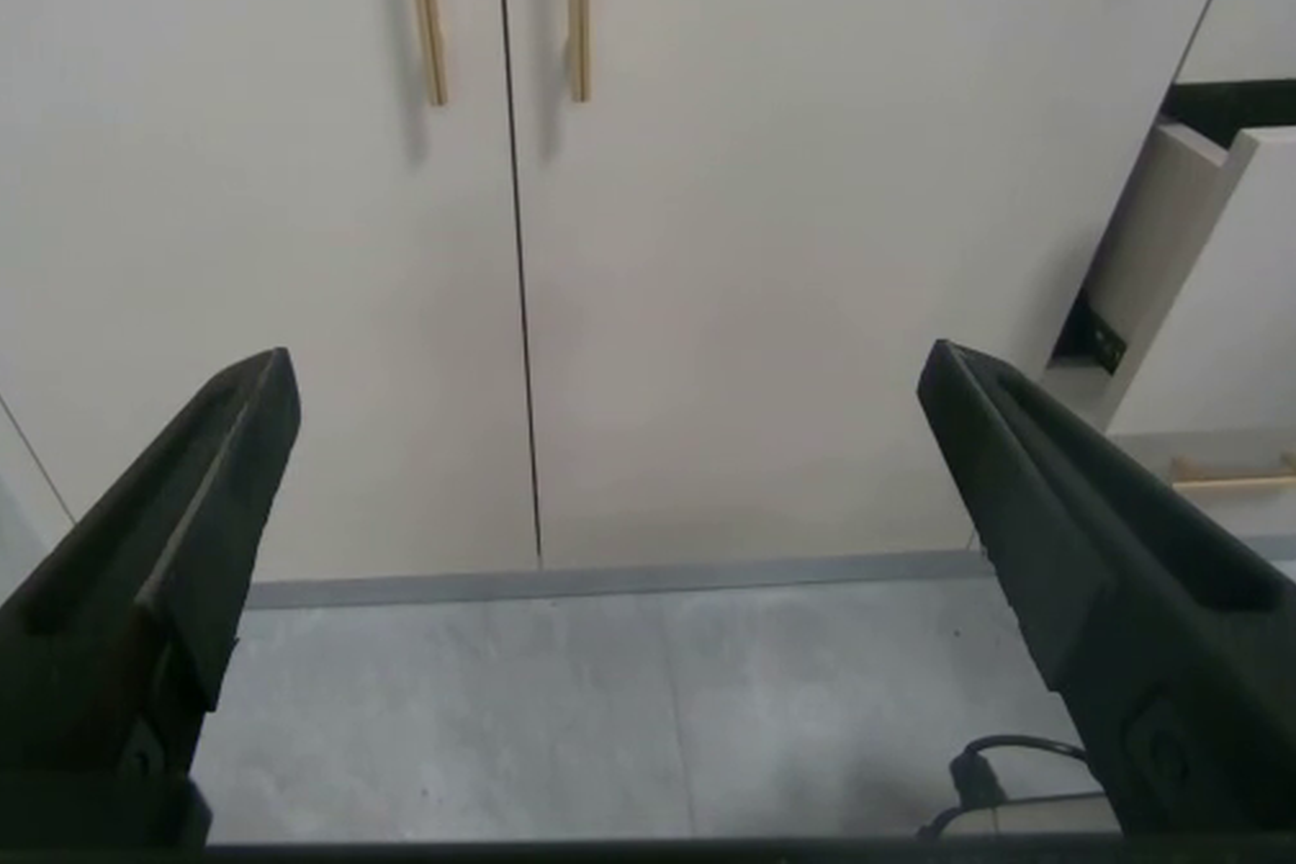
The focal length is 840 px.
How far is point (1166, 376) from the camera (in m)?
0.541
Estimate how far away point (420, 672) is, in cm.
82.0
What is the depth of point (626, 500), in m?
0.722
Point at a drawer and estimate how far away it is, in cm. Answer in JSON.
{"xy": [1233, 281], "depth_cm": 49.8}
